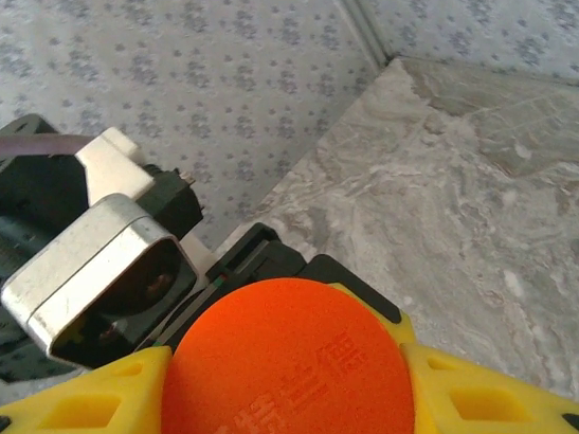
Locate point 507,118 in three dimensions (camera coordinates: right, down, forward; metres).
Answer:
(0.294, -0.134, 0.560)

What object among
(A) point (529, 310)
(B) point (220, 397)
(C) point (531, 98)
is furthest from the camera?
(C) point (531, 98)

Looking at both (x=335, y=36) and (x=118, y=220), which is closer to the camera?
(x=118, y=220)

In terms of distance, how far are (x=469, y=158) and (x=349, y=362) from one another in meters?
0.541

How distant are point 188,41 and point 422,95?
39.0 cm

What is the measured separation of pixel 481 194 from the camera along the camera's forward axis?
519 mm

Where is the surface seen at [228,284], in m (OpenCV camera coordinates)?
(-0.025, 0.027, 0.169)

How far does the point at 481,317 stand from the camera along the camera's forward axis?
1.436 ft

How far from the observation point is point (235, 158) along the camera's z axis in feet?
2.570

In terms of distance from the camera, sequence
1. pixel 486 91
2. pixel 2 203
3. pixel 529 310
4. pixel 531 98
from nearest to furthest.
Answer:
1. pixel 2 203
2. pixel 529 310
3. pixel 531 98
4. pixel 486 91

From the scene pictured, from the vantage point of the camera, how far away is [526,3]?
502 mm

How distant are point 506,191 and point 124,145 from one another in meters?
0.484

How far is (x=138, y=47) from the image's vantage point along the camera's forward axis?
0.623 m

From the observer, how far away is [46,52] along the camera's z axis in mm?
568

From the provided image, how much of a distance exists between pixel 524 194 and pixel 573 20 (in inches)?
8.09

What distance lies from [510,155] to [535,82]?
0.128 m

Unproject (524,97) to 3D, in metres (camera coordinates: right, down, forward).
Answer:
(0.318, -0.162, 0.562)

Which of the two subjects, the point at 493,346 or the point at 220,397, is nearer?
the point at 220,397

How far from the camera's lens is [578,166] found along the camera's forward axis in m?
0.468

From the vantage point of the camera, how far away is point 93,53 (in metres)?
0.598

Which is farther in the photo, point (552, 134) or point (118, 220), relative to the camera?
point (552, 134)

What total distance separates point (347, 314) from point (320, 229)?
55.9cm

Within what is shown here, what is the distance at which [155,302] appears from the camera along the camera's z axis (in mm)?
125
